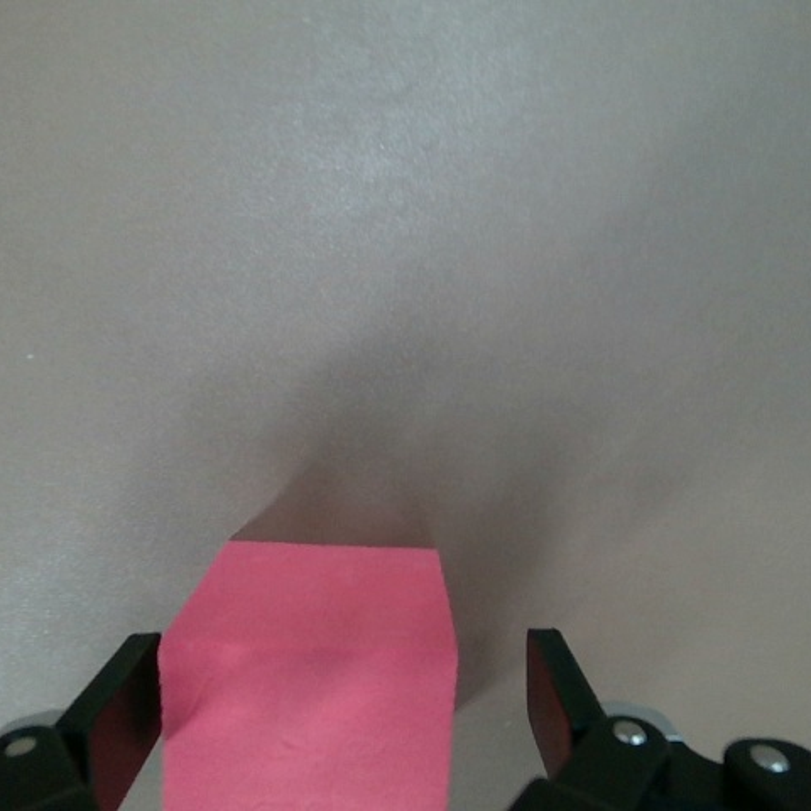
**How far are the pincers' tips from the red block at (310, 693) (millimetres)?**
36 millimetres

